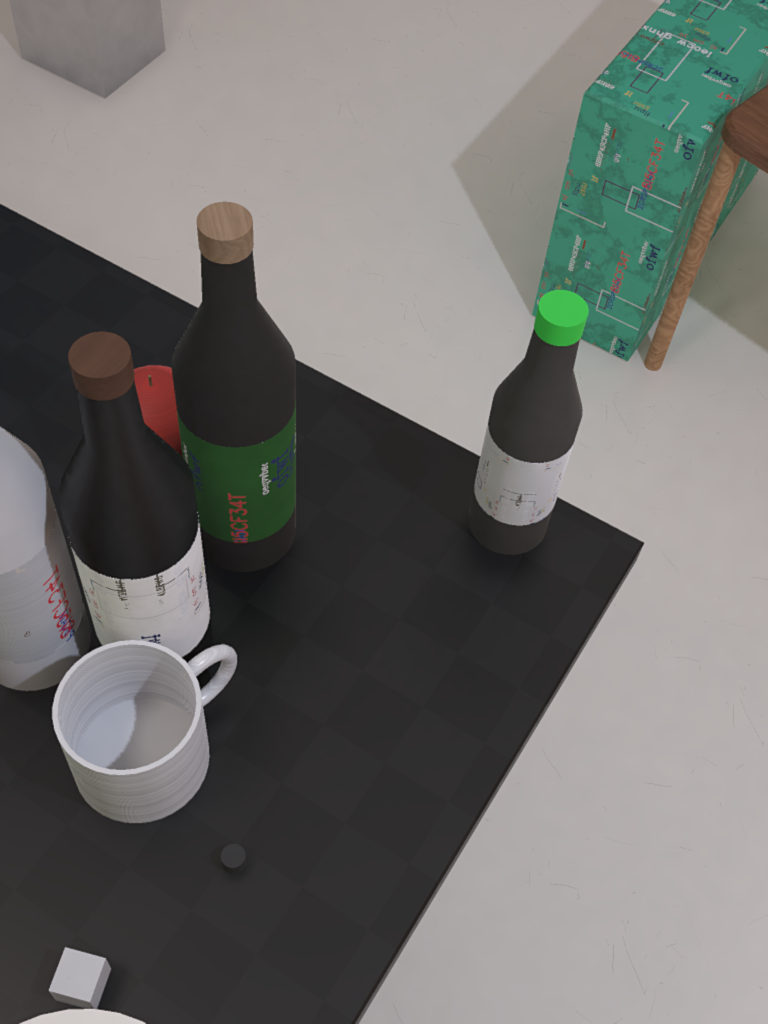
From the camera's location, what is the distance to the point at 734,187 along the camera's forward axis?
200.7 cm

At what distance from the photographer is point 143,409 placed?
87.0 cm

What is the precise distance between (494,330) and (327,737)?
122.4 cm

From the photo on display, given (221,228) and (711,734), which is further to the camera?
(711,734)

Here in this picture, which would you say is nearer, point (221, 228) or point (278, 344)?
point (221, 228)

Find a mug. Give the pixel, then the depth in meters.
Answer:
(138, 726), 0.798 meters

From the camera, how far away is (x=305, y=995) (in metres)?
0.714

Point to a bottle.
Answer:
(530, 432)

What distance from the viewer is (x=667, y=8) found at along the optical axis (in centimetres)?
170.8

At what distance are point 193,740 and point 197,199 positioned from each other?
150.4 centimetres

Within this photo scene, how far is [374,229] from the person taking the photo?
2.040 metres

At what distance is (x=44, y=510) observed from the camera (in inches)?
27.02

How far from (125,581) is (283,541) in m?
0.190

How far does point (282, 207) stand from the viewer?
205.6cm

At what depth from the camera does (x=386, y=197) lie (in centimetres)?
208.6

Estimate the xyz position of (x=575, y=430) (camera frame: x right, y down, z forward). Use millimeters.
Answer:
(126, -53, 791)

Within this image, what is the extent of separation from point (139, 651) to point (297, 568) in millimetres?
160

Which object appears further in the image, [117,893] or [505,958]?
[505,958]

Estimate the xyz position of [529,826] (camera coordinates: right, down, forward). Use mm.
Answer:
(178, 384, 1474)
